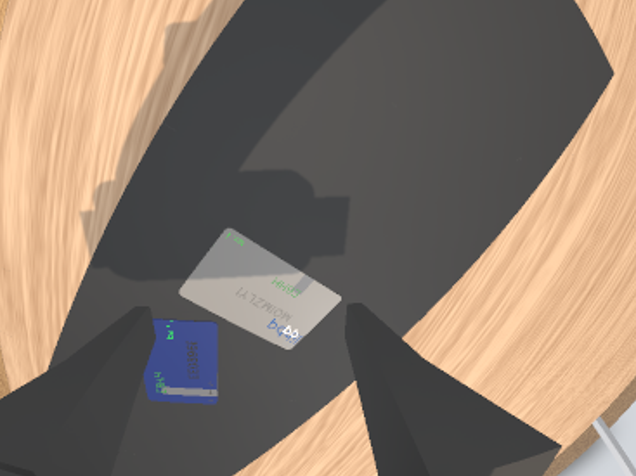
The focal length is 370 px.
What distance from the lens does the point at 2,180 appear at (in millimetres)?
151

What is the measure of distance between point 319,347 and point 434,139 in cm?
15.3

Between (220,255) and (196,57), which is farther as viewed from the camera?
(220,255)

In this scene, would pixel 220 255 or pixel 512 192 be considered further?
pixel 512 192

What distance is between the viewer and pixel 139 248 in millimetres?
189

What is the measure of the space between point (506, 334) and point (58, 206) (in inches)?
13.58

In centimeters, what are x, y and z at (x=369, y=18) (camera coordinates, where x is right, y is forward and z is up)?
(2.7, 15.6, 10.5)

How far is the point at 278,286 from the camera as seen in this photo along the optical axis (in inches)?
8.53

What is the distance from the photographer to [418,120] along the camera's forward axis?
0.610 ft

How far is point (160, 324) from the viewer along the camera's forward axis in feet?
0.703

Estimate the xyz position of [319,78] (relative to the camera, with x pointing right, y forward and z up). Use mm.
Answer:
(2, 167, 76)

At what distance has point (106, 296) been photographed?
0.198 metres

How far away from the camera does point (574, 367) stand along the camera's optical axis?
363mm

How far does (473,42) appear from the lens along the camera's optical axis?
0.170 metres

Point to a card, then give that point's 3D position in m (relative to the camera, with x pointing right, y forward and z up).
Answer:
[259,291], at (-0.034, 0.216, -0.032)

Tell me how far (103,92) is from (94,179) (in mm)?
46

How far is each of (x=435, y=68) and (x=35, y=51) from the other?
20.2 cm
